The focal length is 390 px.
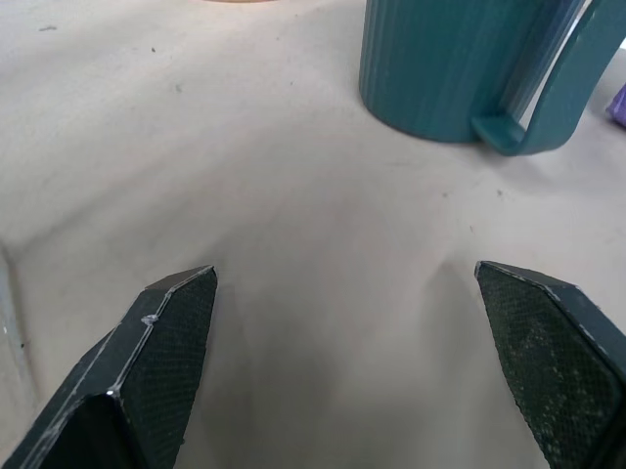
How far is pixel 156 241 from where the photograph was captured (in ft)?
0.386

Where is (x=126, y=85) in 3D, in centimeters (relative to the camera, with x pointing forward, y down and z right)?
(17.2, -6.7, -8.1)

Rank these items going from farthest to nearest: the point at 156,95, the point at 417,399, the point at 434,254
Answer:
the point at 156,95 > the point at 434,254 > the point at 417,399

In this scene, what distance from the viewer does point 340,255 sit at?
11.6cm

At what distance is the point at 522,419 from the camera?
86 millimetres

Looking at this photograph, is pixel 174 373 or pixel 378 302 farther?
pixel 378 302

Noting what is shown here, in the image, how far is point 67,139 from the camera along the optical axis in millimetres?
147

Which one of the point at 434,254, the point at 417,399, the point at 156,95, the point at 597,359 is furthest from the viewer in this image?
the point at 156,95

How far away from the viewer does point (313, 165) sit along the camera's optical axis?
142 millimetres

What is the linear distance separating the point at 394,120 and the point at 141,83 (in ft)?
0.374

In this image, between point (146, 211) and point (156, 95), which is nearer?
point (146, 211)

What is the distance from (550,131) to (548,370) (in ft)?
0.287

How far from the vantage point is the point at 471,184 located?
0.138m

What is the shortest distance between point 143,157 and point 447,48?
0.370 feet

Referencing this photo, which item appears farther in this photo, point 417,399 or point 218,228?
point 218,228

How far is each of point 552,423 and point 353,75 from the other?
158 mm

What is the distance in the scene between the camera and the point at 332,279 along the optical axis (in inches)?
4.36

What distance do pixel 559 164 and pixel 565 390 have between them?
11.0 centimetres

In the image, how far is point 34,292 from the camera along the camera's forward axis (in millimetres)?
105

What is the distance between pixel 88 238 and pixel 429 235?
0.348ft

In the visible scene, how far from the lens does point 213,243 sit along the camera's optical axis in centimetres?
11.8

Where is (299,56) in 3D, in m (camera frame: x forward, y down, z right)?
(0.191, -0.089, -0.004)

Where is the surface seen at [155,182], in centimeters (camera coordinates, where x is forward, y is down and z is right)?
(13.4, -1.8, -5.3)
